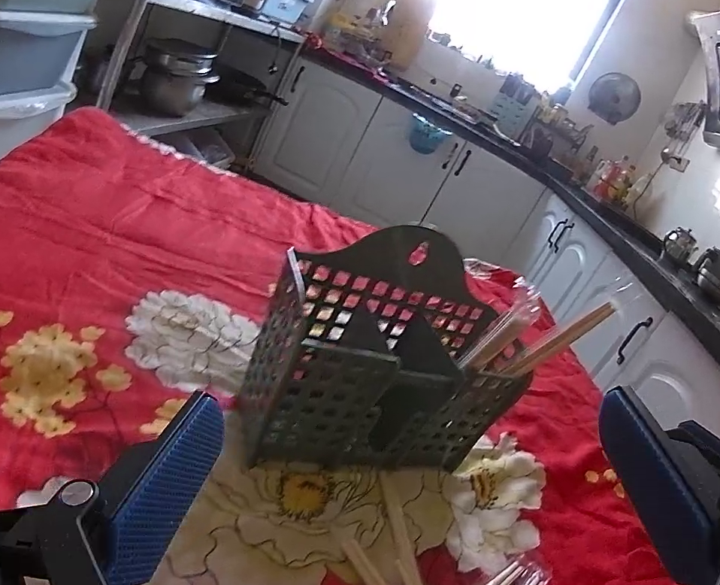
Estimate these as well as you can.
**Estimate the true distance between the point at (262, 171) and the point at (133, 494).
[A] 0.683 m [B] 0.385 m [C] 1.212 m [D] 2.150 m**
D

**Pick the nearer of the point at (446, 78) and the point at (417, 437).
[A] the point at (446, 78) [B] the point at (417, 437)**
B

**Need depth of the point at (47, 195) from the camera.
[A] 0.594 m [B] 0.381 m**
B

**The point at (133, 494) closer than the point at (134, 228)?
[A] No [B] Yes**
B

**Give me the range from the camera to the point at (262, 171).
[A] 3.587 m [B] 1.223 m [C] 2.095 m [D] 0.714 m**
C

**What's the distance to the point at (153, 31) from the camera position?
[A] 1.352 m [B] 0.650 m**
A

